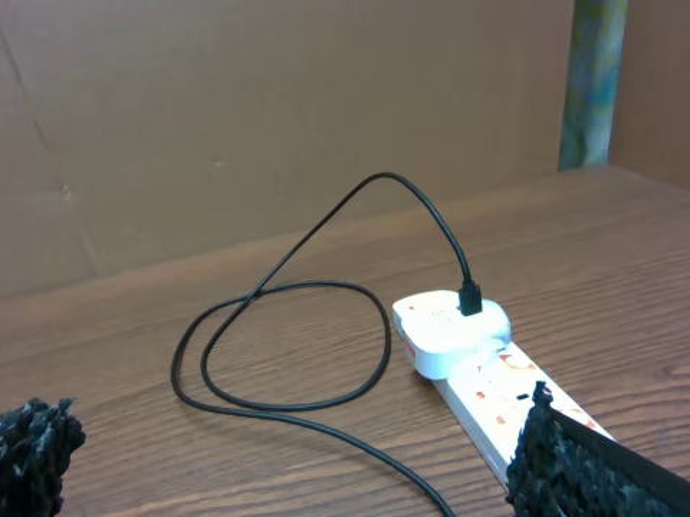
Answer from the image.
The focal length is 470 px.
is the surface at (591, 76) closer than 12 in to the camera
no

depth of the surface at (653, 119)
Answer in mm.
631 mm

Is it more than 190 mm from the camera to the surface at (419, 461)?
yes

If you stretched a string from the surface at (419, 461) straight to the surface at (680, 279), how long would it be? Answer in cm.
30.5 cm

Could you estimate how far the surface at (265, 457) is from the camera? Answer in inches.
12.2 in

